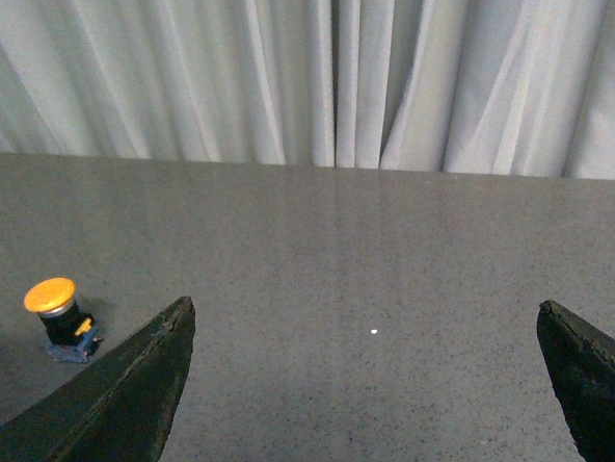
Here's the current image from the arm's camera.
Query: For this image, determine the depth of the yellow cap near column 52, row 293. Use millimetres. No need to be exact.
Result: 344 mm.
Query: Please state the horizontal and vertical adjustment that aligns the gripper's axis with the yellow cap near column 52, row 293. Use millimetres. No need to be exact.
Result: Left: 244 mm and down: 158 mm.
